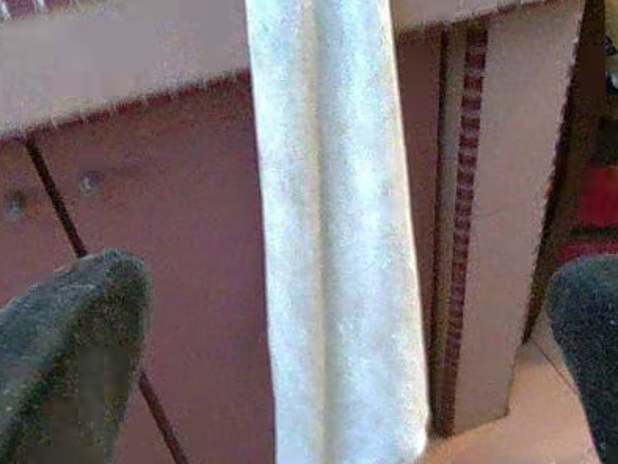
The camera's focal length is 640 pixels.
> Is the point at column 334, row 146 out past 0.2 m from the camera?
Yes.
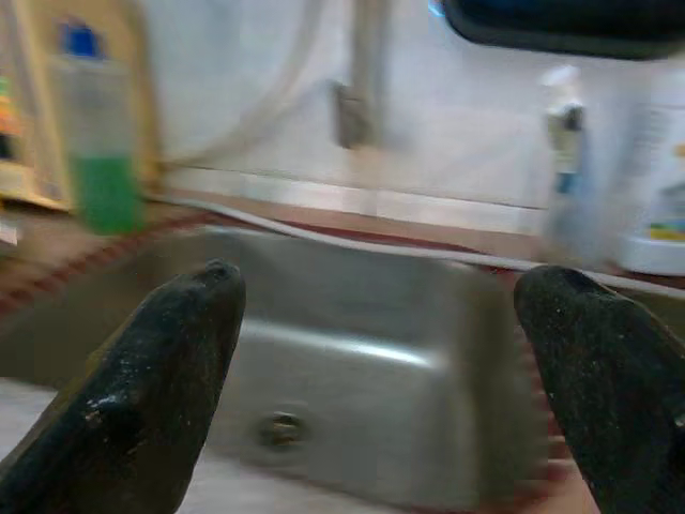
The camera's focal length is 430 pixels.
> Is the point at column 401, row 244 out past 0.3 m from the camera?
Yes.
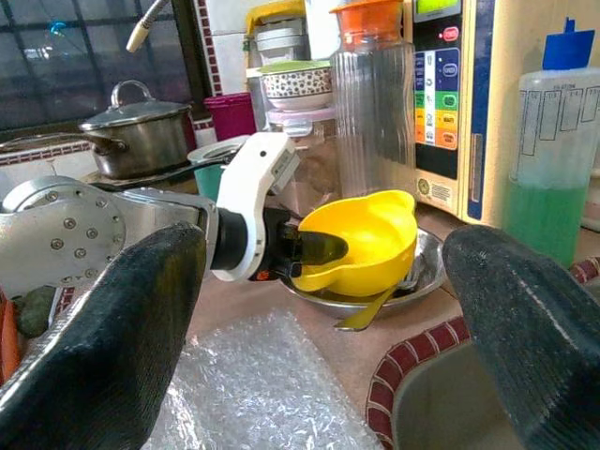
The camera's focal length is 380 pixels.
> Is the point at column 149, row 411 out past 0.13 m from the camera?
No.
